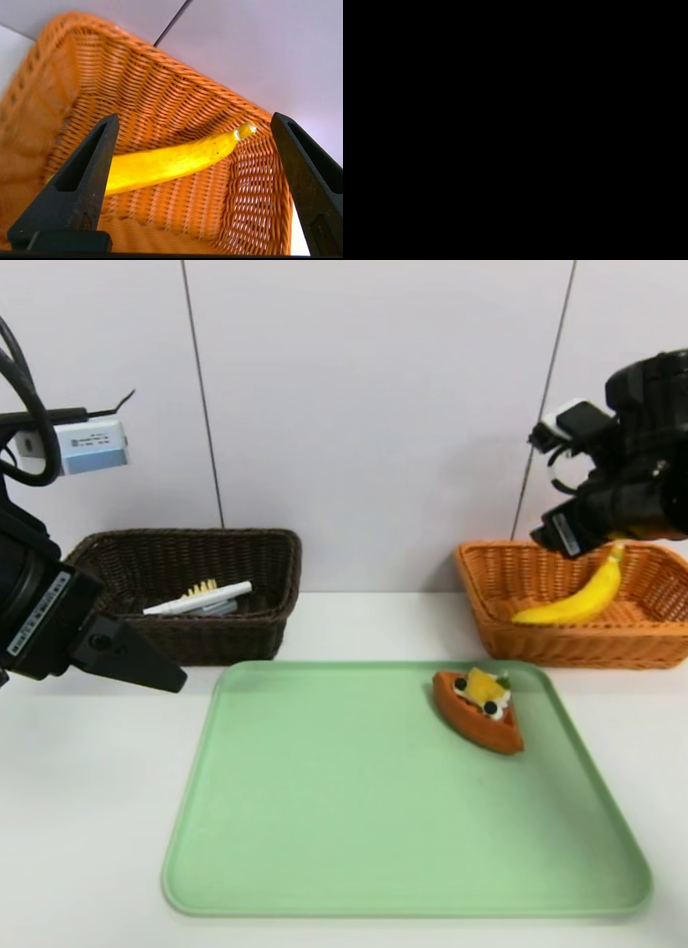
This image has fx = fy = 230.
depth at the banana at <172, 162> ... 9.8 inches.
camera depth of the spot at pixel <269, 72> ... 9.6 inches.
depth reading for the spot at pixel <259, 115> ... 10.3 inches.
